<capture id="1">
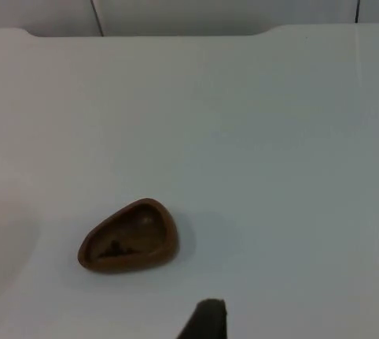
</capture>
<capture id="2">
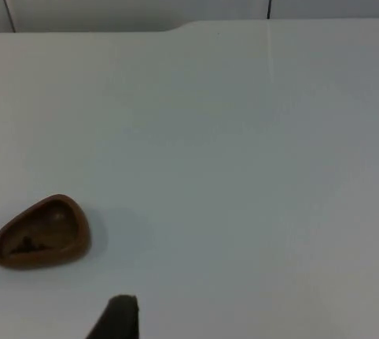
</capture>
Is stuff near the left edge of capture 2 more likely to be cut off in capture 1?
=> no
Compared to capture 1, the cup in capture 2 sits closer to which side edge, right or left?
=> left
